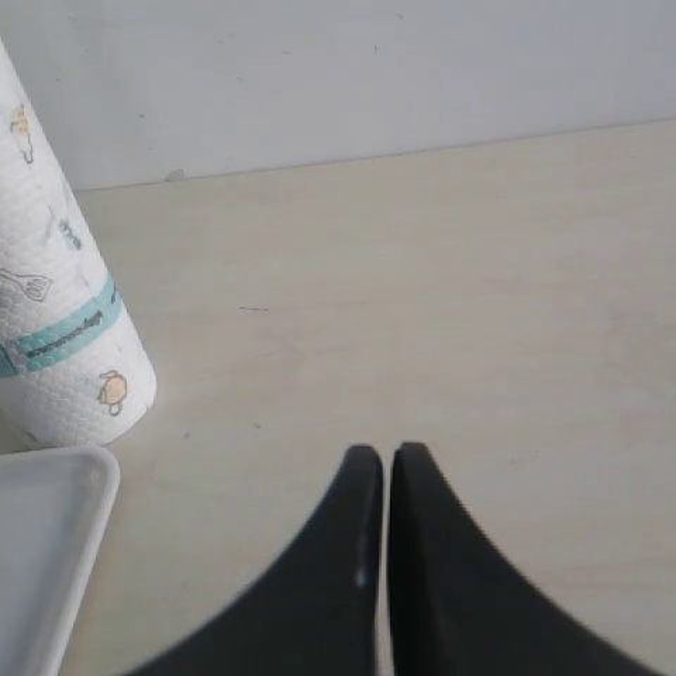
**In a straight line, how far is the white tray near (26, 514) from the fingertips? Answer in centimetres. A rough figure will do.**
32 cm

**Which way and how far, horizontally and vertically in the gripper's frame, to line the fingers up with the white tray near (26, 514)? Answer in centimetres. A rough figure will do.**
left: 19 cm and down: 15 cm

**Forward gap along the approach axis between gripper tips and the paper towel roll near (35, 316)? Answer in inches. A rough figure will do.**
9 in

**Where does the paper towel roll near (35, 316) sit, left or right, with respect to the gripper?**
left

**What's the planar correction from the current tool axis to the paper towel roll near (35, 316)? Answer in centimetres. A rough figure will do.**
left: 17 cm and down: 5 cm

